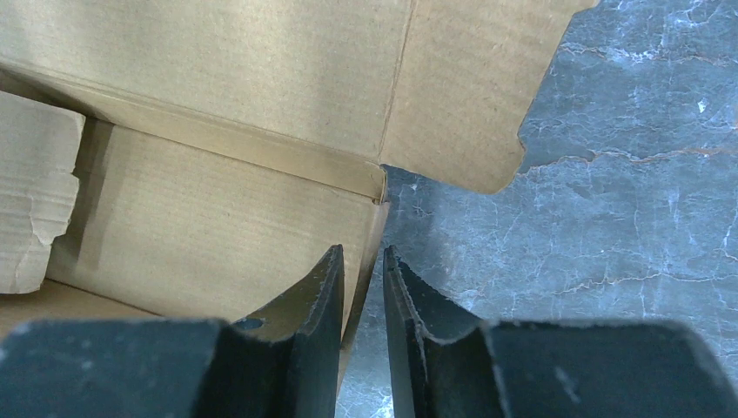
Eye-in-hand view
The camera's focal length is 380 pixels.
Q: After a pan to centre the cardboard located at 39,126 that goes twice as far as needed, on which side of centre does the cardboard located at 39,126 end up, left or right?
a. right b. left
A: a.
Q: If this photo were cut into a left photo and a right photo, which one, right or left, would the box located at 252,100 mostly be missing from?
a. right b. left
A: a.
